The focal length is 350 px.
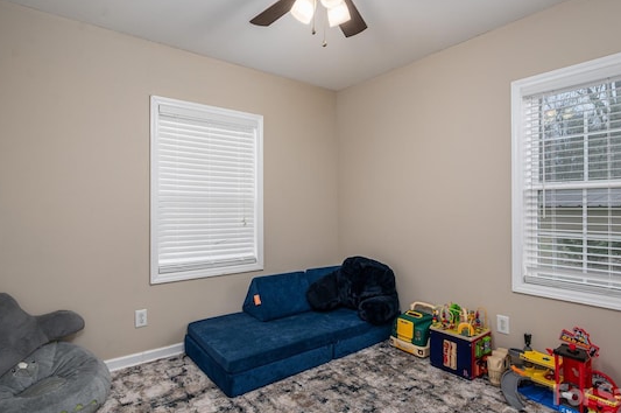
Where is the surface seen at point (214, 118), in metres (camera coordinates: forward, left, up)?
(3.20, 0.89, 0.82)

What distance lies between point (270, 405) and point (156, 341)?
123cm

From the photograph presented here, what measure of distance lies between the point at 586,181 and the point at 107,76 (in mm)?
3549

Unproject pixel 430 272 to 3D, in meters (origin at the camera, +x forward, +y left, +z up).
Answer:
(3.25, -1.10, -0.61)

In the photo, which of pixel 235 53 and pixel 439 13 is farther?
pixel 235 53

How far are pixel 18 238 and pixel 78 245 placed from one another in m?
0.36

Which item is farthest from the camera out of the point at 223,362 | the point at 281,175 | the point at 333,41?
the point at 281,175

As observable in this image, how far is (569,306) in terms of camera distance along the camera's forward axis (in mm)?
2433

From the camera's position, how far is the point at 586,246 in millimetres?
2428

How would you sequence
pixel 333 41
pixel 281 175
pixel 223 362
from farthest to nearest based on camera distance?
1. pixel 281 175
2. pixel 333 41
3. pixel 223 362

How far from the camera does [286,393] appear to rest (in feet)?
7.72

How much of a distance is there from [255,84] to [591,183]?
286 cm

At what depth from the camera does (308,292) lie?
3392mm

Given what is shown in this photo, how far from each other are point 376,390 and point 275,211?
1910mm

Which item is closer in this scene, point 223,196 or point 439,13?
point 439,13

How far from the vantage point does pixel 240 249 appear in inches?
135

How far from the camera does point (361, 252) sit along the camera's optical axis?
3.90 meters

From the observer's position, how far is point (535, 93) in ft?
8.48

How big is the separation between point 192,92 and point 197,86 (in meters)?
0.07

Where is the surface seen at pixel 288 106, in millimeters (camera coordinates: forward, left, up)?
(3737, 243, 1076)

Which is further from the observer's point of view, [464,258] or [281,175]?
[281,175]

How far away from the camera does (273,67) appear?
339 cm

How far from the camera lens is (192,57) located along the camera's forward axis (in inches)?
121
